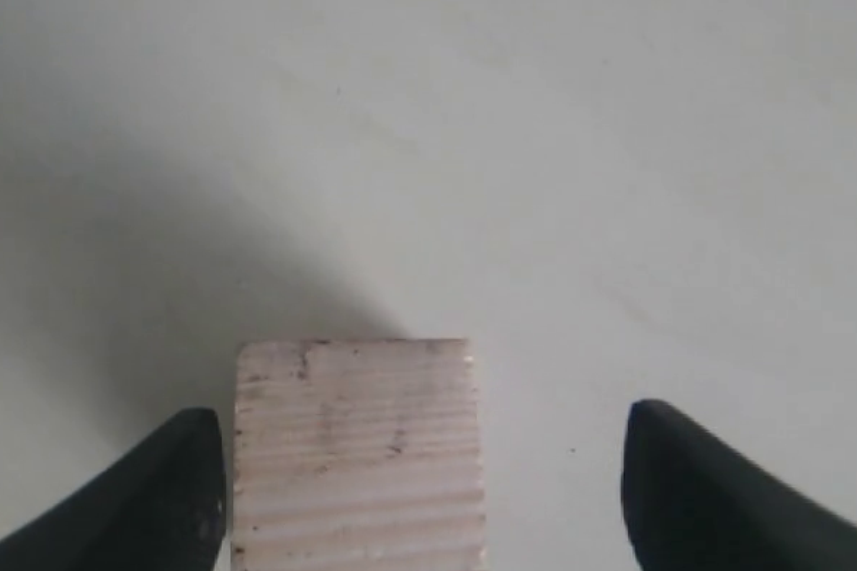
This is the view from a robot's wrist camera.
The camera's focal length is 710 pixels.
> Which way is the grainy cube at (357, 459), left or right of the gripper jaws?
Measured against the claw, the grainy cube at (357, 459) lies left.
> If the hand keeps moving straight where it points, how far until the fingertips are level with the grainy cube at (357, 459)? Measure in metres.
Depth-wise, along the approach, the grainy cube at (357, 459) lies in front of the fingers by 0.021m.
